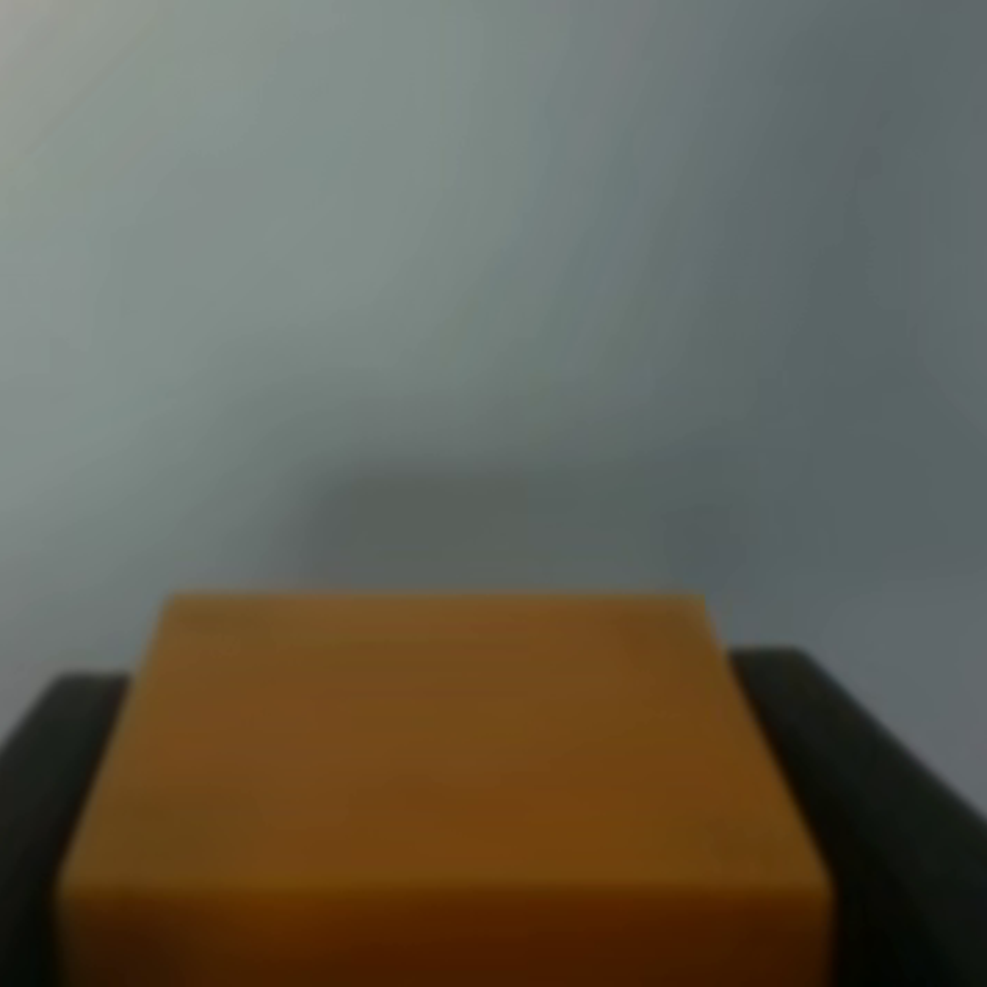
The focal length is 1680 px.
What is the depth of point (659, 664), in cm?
12.6
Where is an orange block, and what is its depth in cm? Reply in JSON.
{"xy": [360, 792], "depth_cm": 10.9}
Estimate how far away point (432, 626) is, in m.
0.130
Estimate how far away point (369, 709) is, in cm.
11.8
